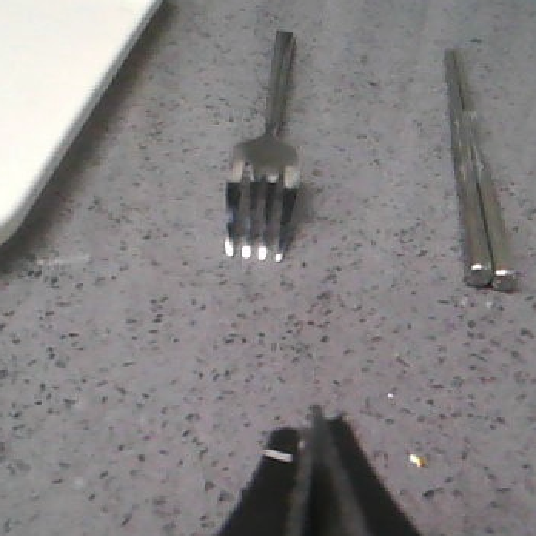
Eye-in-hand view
Q: In pixel coordinates with the origin at the top-left and y increasing downward, which has the larger y value: the silver fork at pixel (265, 177) or the slim silver utensil handle at pixel (282, 39)?
[A] the silver fork [B] the slim silver utensil handle
A: A
Q: Of the silver fork at pixel (265, 177) and the slim silver utensil handle at pixel (282, 39), is the slim silver utensil handle at pixel (282, 39) the one that isn't nearer the camera?
[A] yes [B] no
A: A
